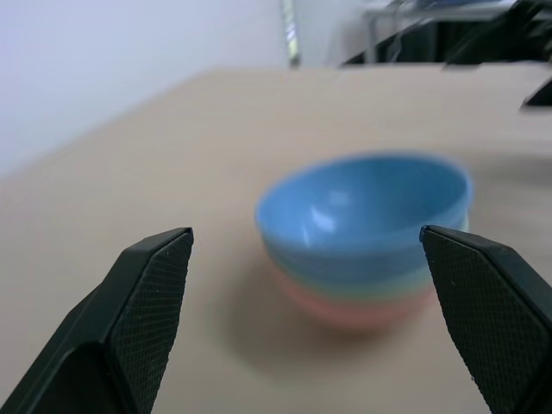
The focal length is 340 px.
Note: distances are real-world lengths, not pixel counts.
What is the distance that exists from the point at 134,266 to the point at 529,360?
0.254ft

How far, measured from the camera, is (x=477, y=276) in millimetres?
75

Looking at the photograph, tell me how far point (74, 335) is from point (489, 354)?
8.1cm

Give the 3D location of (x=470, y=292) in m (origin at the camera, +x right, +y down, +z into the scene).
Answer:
(0.045, 0.020, 0.078)

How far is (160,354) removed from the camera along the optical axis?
7.5 cm

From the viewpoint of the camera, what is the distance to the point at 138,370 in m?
0.064

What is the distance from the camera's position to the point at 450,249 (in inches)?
3.36

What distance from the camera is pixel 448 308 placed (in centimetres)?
8.9

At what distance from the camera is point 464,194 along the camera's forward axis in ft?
0.653

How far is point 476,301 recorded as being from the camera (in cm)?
7.6

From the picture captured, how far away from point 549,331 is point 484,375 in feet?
0.075

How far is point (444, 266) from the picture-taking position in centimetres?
9.0

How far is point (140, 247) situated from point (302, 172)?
0.661ft

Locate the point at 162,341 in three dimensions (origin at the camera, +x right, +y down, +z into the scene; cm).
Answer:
(-2.6, 3.0, 7.6)

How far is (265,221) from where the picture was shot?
0.774 feet

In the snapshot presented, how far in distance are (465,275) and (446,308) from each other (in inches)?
0.58

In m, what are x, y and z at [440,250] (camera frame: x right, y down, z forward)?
(0.044, 0.011, 0.091)

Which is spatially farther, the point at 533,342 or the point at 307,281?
the point at 307,281

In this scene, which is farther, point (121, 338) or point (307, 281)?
point (307, 281)
